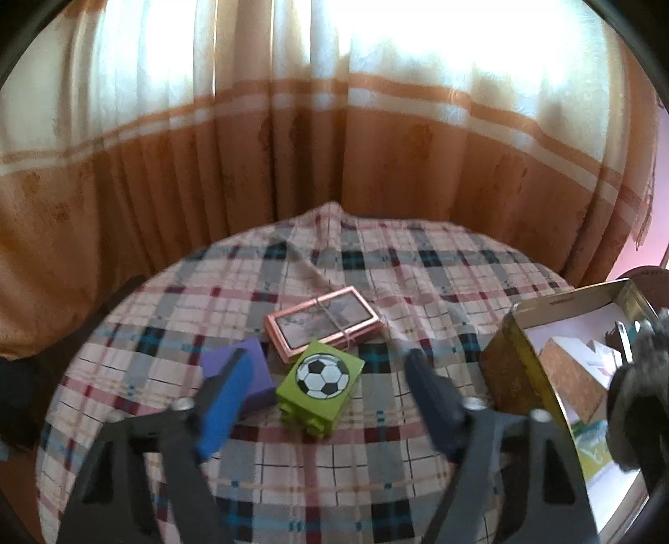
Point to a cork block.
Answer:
(573, 377)

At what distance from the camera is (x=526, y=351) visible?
10.8 centimetres

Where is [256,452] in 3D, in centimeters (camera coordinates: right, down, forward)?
(-3.8, 8.9, 11.4)

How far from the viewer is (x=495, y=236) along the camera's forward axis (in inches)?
16.22

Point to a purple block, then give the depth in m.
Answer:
(262, 380), 0.129 m

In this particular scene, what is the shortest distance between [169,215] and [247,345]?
753mm

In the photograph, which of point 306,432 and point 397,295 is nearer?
point 306,432

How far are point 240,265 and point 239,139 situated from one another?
0.38m

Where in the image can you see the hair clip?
(640, 393)

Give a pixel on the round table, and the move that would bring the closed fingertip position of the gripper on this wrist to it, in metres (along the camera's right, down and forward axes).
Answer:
[376, 260], offset (0.047, -0.060, 0.108)

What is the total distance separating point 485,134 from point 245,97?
0.46 metres

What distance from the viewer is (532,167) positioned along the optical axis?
0.31m

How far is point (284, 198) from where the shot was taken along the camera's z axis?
0.54 meters

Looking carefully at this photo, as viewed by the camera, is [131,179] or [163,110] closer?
[163,110]

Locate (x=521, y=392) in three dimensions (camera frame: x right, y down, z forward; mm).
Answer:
(111, 61, 106)

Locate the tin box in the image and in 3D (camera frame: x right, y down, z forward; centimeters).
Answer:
(510, 368), at (11.0, 4.9, 11.9)

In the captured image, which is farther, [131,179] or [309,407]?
[131,179]

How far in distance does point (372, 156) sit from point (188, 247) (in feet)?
2.16

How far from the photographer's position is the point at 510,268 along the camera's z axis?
23.3 centimetres

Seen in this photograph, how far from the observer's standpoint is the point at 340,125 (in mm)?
401

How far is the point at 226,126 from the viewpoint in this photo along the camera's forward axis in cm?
44.3

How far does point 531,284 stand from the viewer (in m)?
0.22
